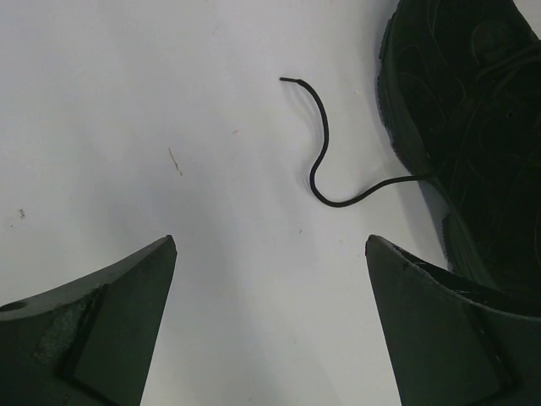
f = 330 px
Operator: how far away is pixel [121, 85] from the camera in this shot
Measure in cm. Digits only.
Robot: 27.9
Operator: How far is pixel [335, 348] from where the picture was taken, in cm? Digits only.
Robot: 30.0
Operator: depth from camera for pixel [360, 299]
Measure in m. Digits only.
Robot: 0.297
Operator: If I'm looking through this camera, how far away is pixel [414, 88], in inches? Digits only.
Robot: 9.6
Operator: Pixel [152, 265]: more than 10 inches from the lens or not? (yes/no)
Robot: no
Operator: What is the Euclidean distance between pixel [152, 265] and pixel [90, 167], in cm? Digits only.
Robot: 20.4
